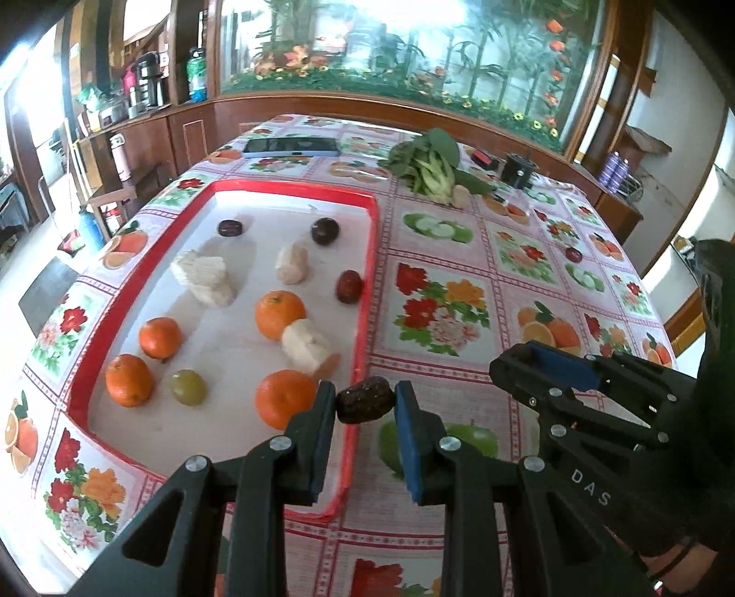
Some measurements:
depth of the surface at (157, 396) (m): 0.15
range to the surface at (162, 285) (m): 0.21
measured depth of the surface at (319, 306) (m): 0.22
